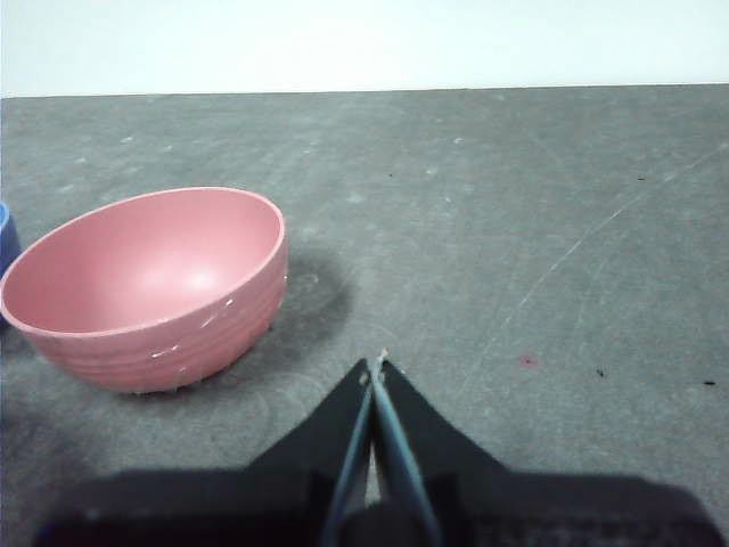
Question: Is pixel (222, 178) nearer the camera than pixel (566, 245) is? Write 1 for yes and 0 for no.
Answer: 0

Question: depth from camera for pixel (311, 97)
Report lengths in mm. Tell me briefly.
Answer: The depth is 757 millimeters.

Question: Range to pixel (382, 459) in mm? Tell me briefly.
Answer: Somewhere near 110 millimeters.

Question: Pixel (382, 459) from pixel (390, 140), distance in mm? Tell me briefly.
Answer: Estimated: 512 millimeters.

